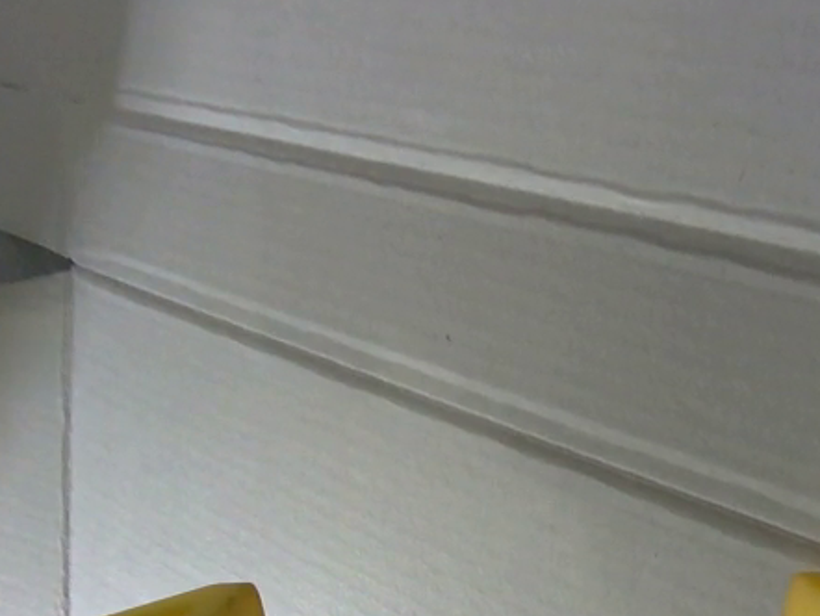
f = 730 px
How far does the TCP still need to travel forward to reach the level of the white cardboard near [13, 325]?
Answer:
11.4 centimetres
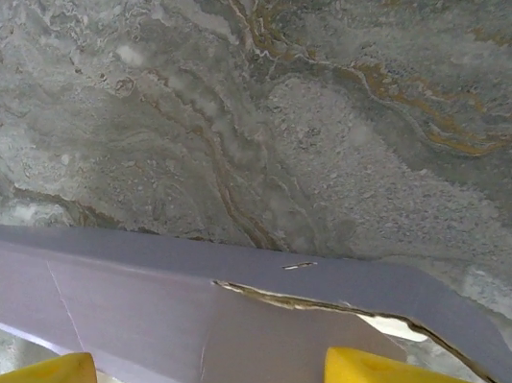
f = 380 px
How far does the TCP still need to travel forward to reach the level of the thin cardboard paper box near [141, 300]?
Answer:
2.9 centimetres
